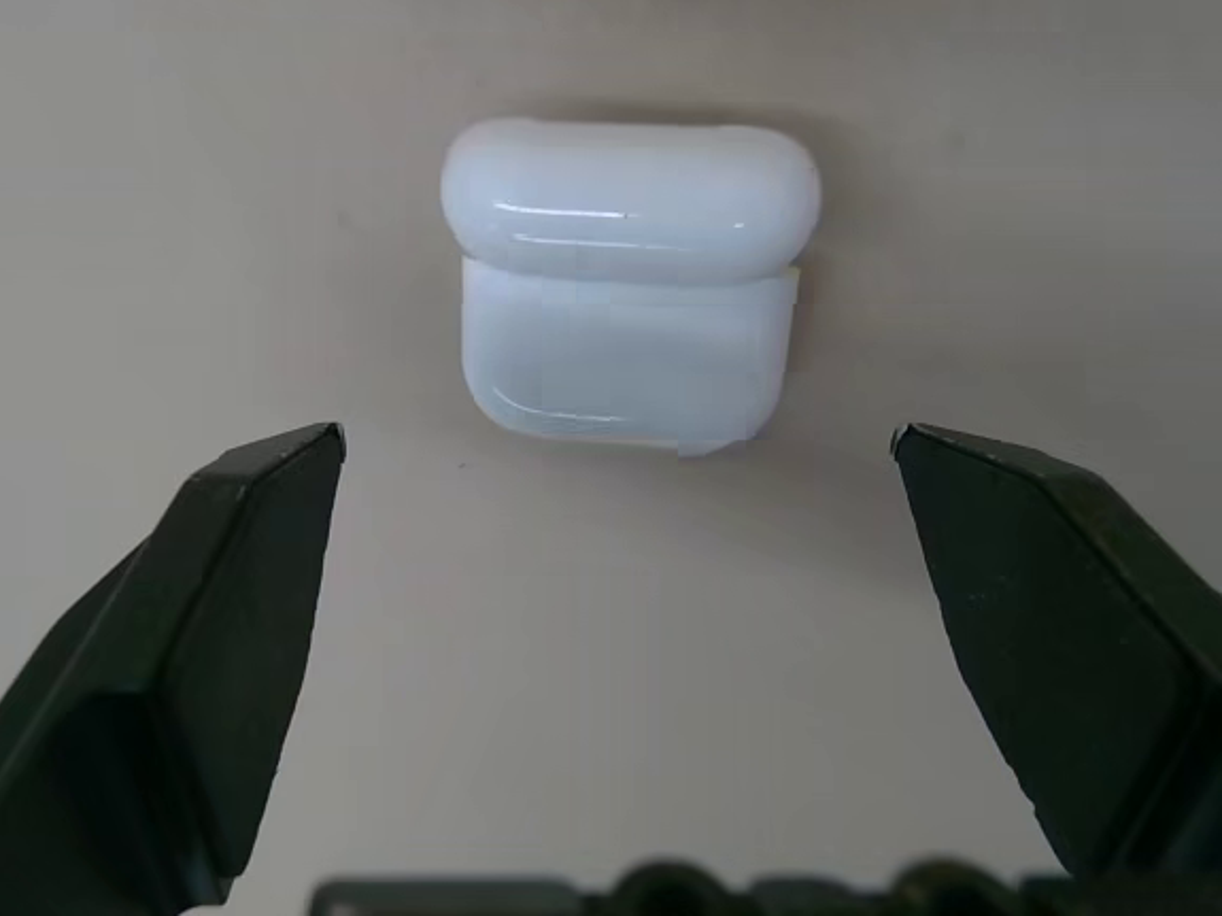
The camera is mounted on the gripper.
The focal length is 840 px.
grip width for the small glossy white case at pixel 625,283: 4.5 cm
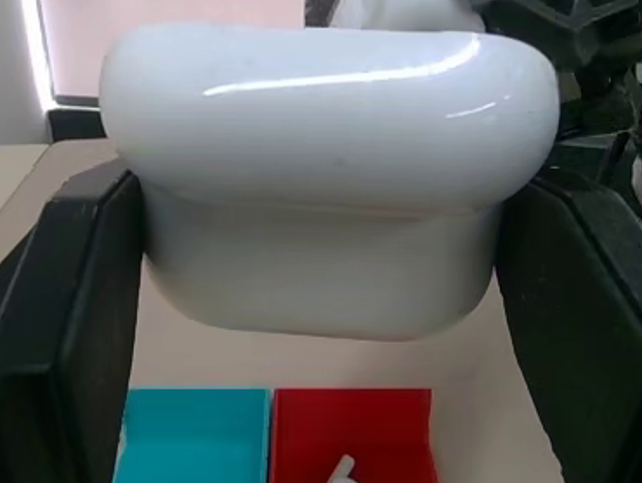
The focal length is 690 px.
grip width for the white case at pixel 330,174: 4.6 cm
